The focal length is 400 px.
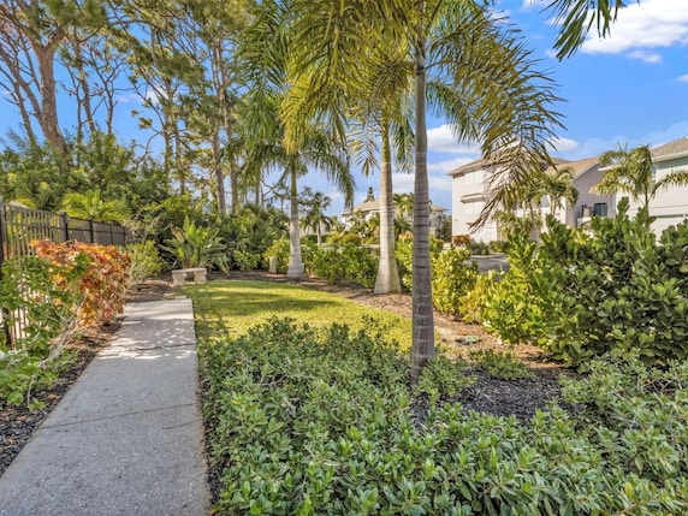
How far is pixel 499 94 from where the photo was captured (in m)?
3.49

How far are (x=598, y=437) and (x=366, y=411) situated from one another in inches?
54.6

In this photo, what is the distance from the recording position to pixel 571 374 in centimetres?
407

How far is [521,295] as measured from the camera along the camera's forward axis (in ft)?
15.9

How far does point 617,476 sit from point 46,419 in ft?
13.1

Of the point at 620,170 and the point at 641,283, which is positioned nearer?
the point at 641,283

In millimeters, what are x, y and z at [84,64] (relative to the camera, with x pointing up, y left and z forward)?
(7828, 10463, 16460)

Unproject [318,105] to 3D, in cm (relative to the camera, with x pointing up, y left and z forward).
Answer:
(150, 25, 394)

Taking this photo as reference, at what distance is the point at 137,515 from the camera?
214 centimetres

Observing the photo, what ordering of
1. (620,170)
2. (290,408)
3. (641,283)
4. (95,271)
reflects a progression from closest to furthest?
(290,408), (641,283), (95,271), (620,170)

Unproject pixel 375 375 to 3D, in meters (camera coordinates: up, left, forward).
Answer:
(-1.04, -0.28, 3.50)

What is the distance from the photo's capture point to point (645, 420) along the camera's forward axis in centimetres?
222

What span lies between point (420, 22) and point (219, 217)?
14.6 metres

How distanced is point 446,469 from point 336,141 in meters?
3.55

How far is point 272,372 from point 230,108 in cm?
1658

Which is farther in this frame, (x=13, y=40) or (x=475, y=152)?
(x=13, y=40)

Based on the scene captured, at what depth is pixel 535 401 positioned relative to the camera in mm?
3247

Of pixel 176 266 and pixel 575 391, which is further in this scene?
pixel 176 266

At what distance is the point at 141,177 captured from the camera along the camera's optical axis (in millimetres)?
15634

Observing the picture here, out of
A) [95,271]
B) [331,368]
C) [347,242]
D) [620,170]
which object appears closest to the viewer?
[331,368]

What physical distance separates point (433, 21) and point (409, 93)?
2244mm

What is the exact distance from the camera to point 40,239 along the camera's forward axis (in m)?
5.75

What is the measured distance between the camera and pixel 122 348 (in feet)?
17.6
